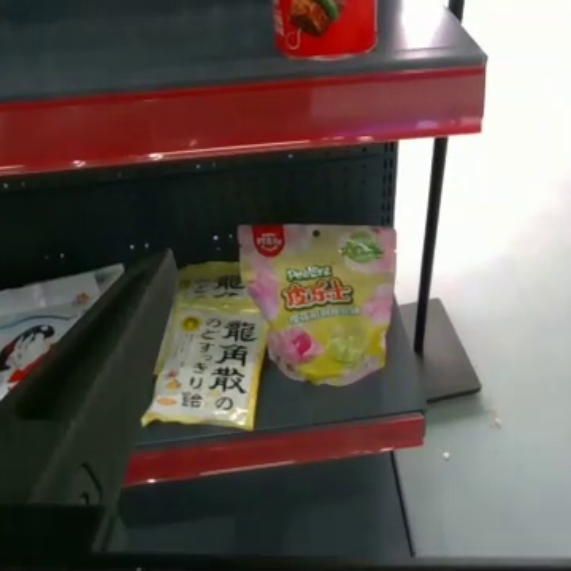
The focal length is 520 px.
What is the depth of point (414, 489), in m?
1.083
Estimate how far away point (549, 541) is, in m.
1.019
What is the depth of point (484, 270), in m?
1.493
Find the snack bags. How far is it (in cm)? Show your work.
Pixel: (318, 302)
Edge pixels: (259, 305), (392, 305)
Span in the image = 392 - 259 = 133 px
Actual span ~ 15.2 cm
Distance = focal length * actual span / span in the image = 520 * 15.2 / 133 = 59.4 cm
